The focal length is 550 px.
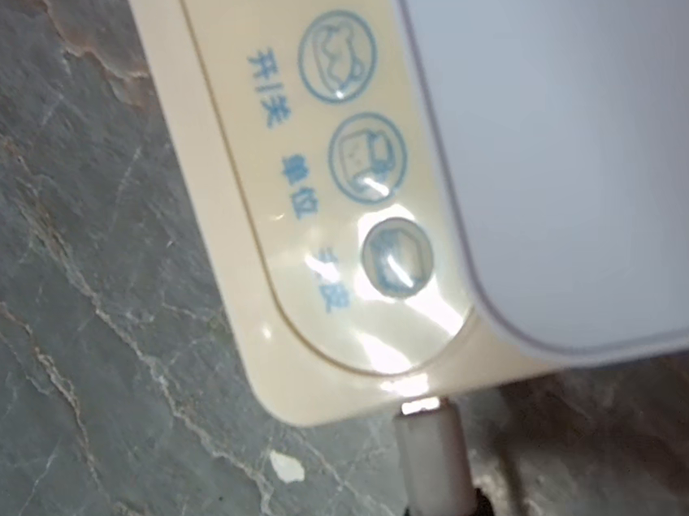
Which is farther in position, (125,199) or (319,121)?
(125,199)

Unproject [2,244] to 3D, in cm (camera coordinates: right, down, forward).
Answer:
(-8.3, -0.4, 15.1)

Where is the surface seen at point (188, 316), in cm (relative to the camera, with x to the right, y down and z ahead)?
(-3.4, 1.2, 13.3)

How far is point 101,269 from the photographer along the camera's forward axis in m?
0.14

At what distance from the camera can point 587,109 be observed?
0.06 meters

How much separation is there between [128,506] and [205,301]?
59 millimetres

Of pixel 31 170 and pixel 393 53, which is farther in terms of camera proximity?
pixel 31 170

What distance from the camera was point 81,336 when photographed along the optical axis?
14.7 centimetres

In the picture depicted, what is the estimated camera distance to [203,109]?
0.09m

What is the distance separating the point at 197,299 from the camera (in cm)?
13.1

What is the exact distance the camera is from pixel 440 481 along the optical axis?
3.32 inches

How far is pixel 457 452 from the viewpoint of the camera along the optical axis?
0.09m

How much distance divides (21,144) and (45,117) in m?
0.01

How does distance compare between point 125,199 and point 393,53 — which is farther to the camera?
point 125,199

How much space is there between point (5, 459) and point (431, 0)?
0.16m

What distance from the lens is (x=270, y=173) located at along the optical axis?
3.44 inches

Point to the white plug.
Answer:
[428, 456]

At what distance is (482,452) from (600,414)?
0.97 inches
